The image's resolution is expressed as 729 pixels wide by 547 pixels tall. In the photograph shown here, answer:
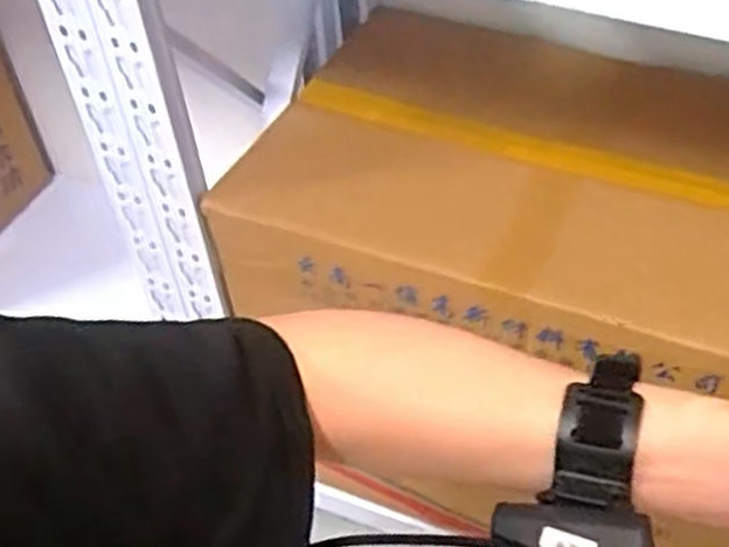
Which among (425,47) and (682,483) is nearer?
(682,483)

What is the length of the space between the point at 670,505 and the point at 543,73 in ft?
2.200

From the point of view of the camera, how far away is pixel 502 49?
39.66 inches

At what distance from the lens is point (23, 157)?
1625 millimetres

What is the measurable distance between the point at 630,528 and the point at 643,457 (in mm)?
33

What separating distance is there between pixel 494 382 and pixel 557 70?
637 millimetres

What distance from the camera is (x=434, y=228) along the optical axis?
31.25 inches

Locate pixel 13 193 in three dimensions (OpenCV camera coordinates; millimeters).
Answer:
(-590, -139, 1614)

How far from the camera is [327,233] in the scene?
827mm

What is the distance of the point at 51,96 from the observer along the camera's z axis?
5.300 feet

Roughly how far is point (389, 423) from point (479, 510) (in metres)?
0.741

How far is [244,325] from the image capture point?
43.0cm

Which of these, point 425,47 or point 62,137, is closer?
point 425,47

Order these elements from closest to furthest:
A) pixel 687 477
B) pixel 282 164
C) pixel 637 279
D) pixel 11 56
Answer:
1. pixel 687 477
2. pixel 637 279
3. pixel 282 164
4. pixel 11 56

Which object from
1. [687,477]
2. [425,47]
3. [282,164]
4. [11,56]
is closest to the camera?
[687,477]

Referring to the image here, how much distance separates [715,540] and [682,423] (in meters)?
0.621

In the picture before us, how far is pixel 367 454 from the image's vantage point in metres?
0.424

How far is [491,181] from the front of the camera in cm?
82.3

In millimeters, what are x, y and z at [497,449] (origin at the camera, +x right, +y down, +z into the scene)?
(62, 81, 410)

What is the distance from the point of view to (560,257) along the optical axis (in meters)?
0.790

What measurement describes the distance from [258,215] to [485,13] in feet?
1.241

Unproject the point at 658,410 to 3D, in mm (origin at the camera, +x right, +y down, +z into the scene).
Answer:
(131, 62, 386)

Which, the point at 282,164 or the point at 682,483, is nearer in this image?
the point at 682,483
